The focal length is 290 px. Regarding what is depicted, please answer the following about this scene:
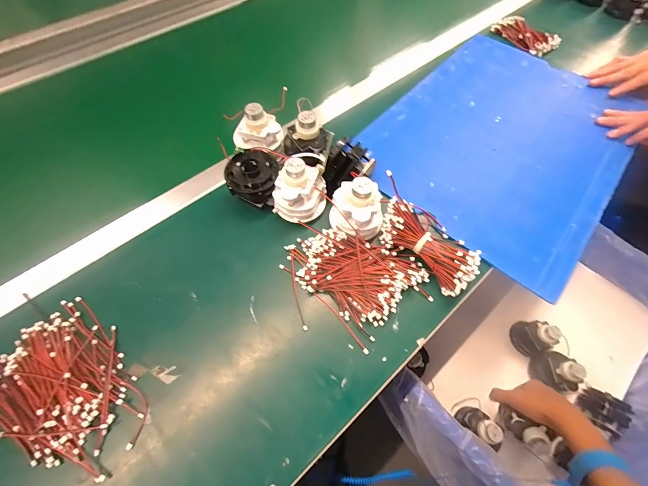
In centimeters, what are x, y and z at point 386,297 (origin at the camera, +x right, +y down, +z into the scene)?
(7.2, 6.4, 33.5)

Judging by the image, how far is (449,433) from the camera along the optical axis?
43.3 centimetres

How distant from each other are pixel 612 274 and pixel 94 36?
1.17m

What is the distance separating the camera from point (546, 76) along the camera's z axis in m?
0.55

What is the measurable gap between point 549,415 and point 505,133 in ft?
1.42

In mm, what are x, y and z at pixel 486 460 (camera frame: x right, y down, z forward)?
(233, 312, 415)

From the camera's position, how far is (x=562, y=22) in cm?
72.7

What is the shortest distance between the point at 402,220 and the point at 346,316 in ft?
0.45

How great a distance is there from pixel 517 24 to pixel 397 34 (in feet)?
1.90

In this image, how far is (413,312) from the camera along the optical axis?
353 mm

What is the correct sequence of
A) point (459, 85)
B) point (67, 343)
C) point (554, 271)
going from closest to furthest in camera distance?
point (67, 343), point (554, 271), point (459, 85)

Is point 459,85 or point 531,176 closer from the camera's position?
point 531,176

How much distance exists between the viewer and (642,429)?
1.574ft

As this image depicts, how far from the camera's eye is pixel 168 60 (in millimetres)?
702

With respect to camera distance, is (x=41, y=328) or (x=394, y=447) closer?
(x=41, y=328)

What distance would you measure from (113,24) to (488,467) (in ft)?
3.42

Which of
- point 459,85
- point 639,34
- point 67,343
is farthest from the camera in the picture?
point 639,34

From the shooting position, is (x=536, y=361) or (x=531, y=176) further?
(x=536, y=361)

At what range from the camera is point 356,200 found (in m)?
0.34

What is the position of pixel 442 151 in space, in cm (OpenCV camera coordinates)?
(19.1, -14.8, 46.9)

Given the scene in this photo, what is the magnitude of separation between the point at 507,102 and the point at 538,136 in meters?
0.09

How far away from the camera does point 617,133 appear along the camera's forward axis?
0.47 meters

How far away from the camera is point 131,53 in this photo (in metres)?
0.60
